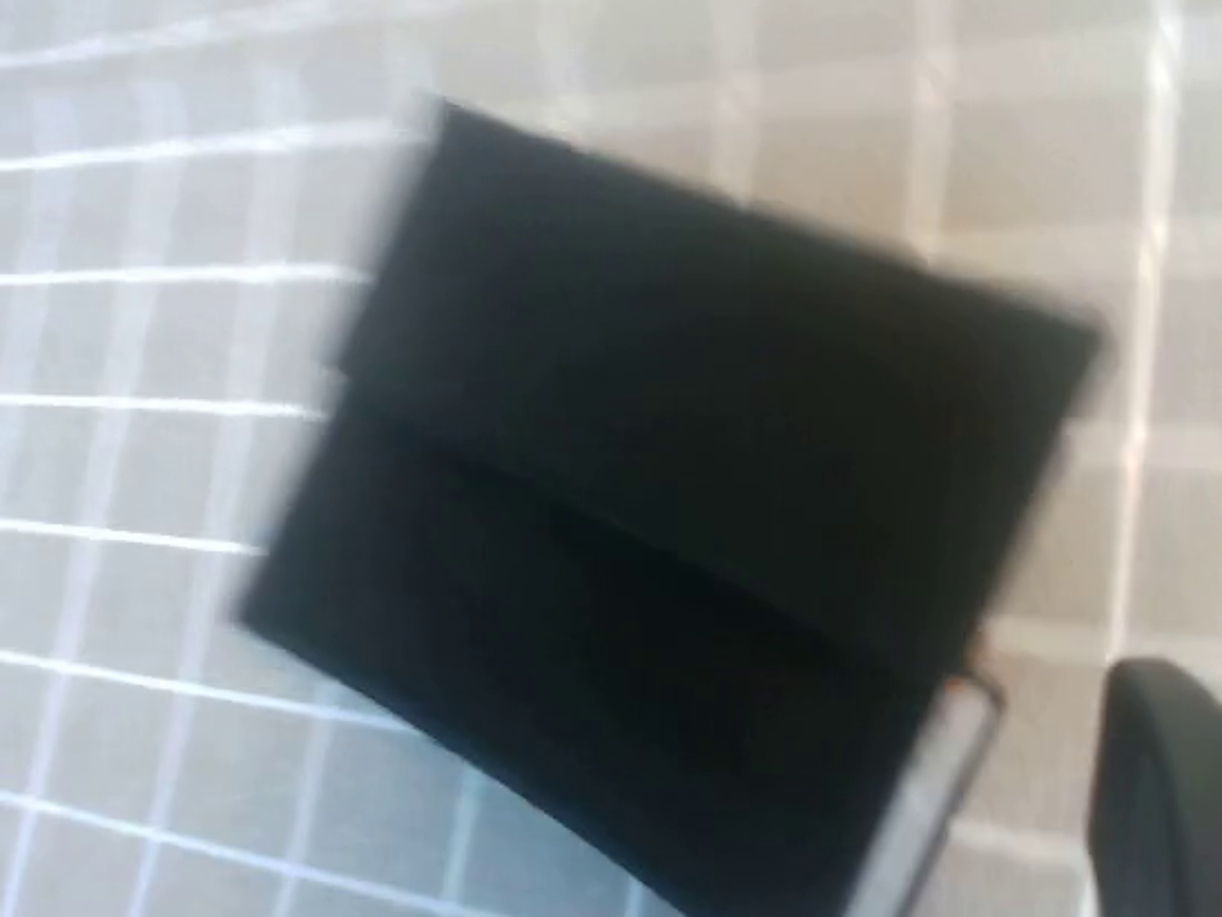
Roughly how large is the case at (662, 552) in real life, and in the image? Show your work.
Actual size ≈ 13.2 cm
Endpoints: (555, 820), (794, 224)
Size in the image = √((794 − 555)² + (820 − 224)²) = 642 px
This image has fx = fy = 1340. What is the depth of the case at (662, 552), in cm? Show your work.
Distance = focal length × actual size / size in the image = 1340 × 13.2 / 642 = 27.6 cm
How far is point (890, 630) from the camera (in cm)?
24.8
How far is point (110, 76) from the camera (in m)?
0.437
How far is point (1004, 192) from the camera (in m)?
0.290
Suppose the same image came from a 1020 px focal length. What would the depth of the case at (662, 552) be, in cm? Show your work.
Distance = focal length × actual size / size in the image = 1020 × 13.2 / 642 = 21.0 cm
